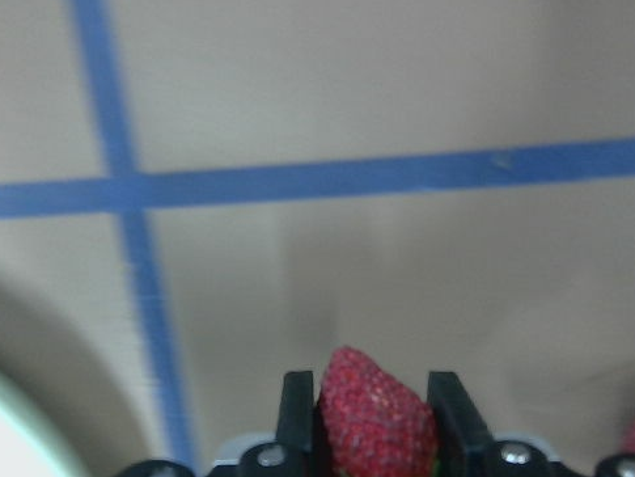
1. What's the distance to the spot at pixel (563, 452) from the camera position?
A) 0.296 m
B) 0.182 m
B) 0.182 m
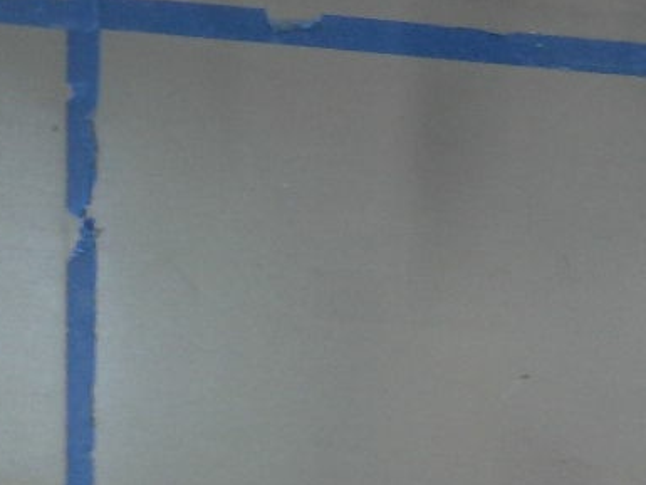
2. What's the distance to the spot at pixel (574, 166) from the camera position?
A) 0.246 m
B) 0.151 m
A) 0.246 m
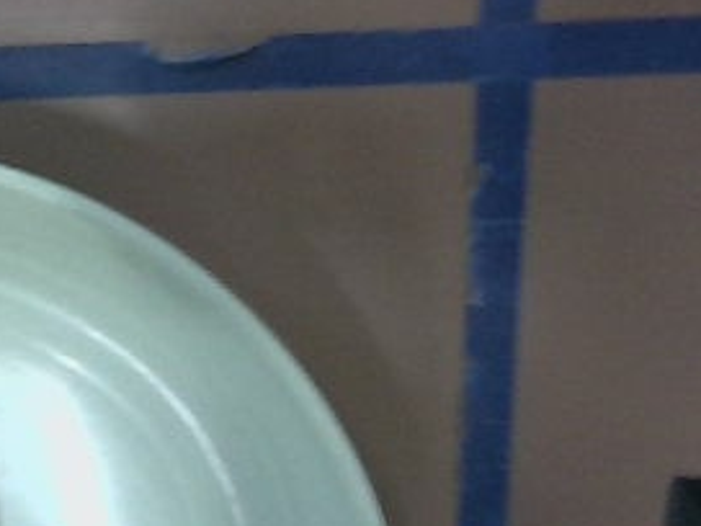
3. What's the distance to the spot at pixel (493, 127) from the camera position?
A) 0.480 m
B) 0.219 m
B) 0.219 m
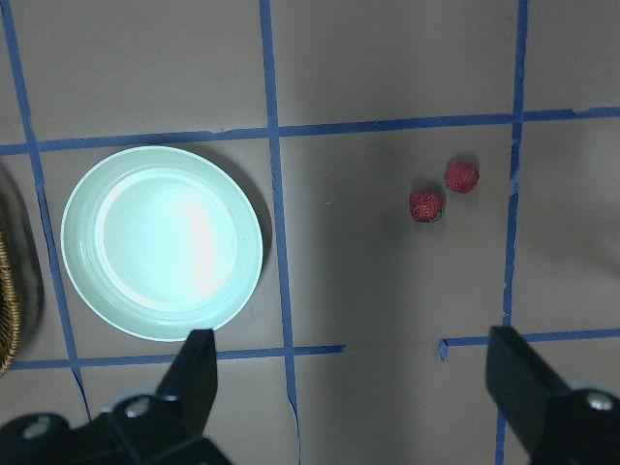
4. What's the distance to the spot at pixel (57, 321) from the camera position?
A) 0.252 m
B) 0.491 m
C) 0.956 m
B) 0.491 m
